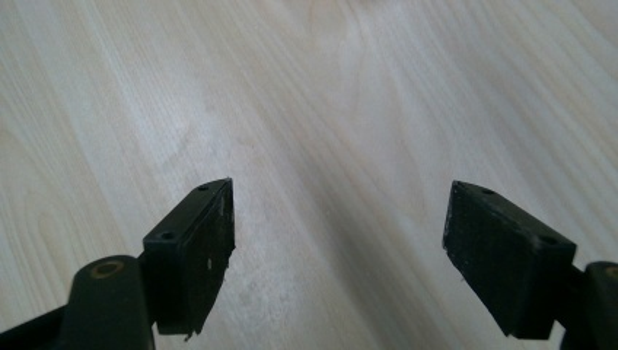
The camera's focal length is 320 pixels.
How far away does pixel column 360, row 111 sit from the point where this was shot (inches)?
5.8

Camera-to-pixel column 381, row 19 range (inches)?
5.8

Find how much deeper pixel column 110, row 51 is than pixel column 455, row 286 in this image. (Unit: inches)
1.0

